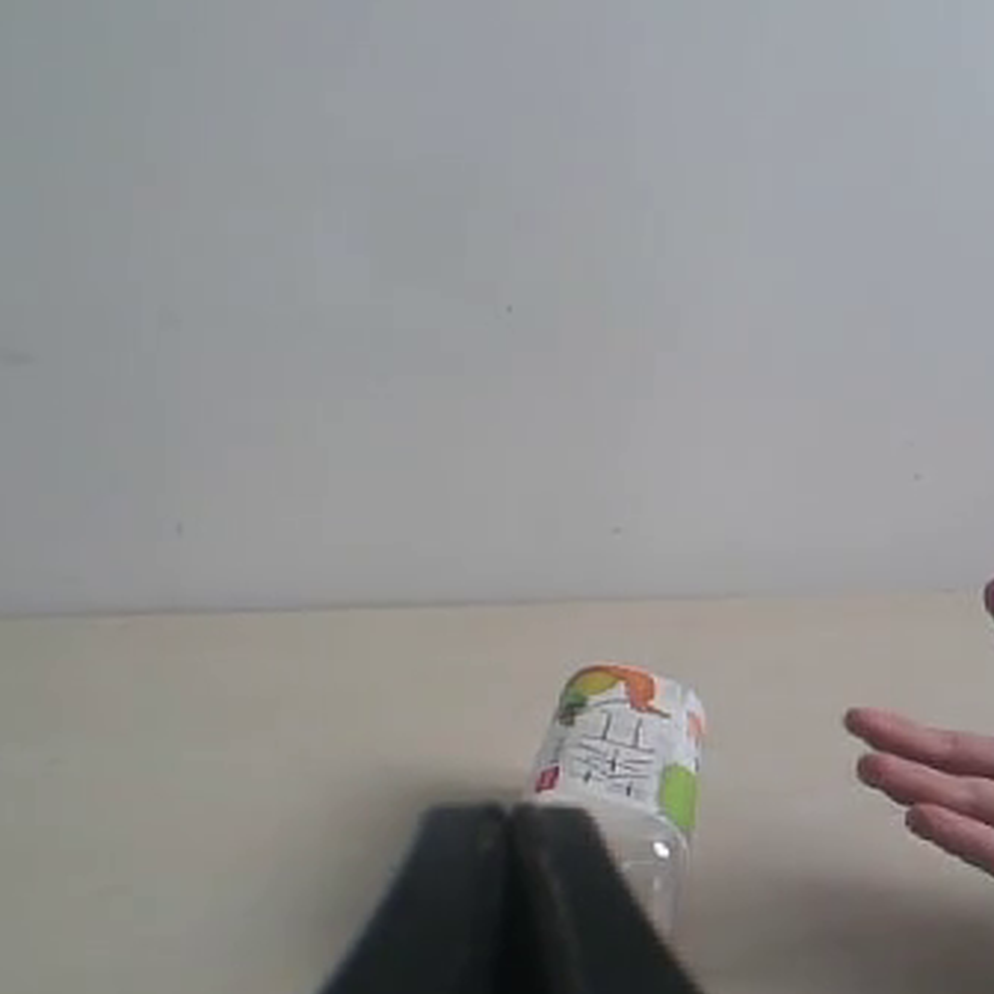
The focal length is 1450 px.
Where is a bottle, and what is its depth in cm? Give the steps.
Position in the image: (625, 755)
Opposite edges: (535, 769), (696, 808)
Span in the image = √((696 − 535)² + (808 − 769)²) = 166 px
True span ≈ 5.9 cm
Depth = focal length × true span ÷ span in the image = 1450 × 5.9 ÷ 166 = 51.5 cm
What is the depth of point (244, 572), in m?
0.709
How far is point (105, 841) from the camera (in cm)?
51.8
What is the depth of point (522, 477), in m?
0.758
